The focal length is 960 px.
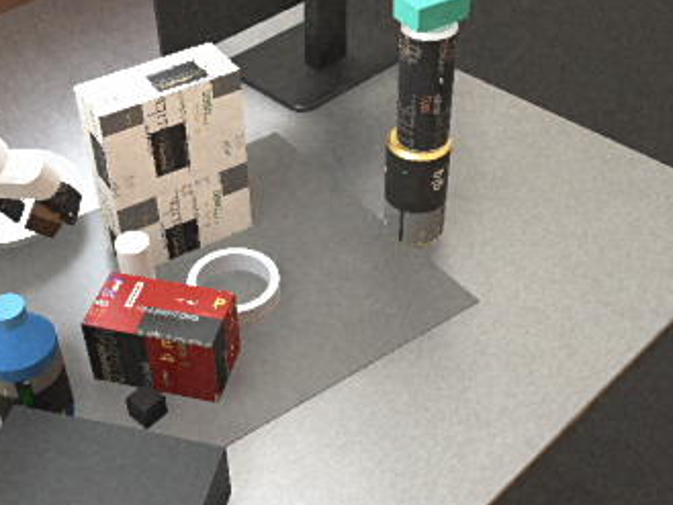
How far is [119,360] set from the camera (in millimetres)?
871

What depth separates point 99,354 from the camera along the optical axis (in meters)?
0.872

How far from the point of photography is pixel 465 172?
1.133 metres

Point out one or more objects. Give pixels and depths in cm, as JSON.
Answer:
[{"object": "can", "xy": [426, 86], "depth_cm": 89.9}]

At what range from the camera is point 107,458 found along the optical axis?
2.491 feet

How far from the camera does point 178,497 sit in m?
0.734

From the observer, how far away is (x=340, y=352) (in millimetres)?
925

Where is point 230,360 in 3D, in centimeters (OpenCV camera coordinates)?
(-9.9, 10.1, 89.6)

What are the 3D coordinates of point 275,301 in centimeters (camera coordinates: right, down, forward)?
(-6.1, 4.9, 96.0)

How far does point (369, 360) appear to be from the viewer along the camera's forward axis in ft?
3.010

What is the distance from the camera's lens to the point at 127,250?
2.973ft
